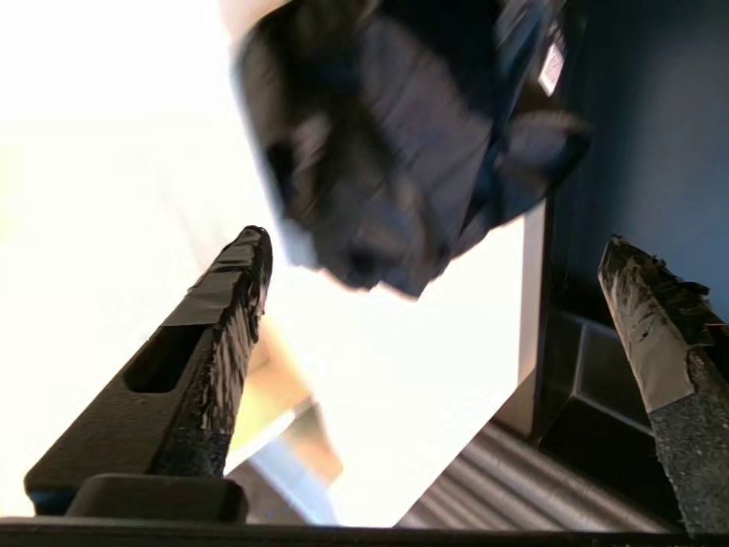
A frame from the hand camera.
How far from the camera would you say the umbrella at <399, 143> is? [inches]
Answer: 7.0 in
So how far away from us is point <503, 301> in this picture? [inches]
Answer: 19.2 in
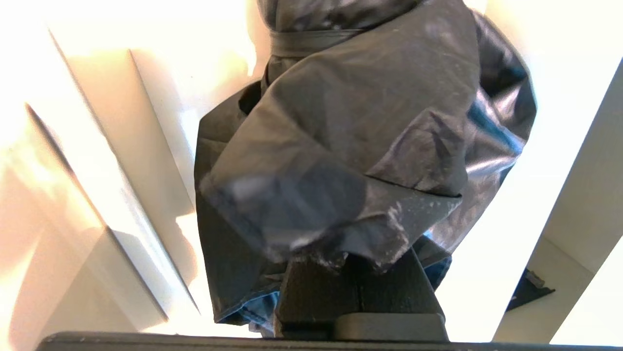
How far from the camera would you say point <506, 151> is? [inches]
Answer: 4.7 in
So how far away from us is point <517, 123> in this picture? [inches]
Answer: 5.0 in
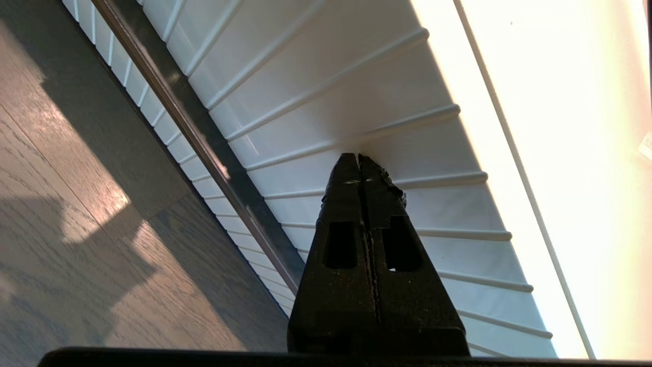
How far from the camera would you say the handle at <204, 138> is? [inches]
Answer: 7.7 in
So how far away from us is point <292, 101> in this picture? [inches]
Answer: 5.3 in
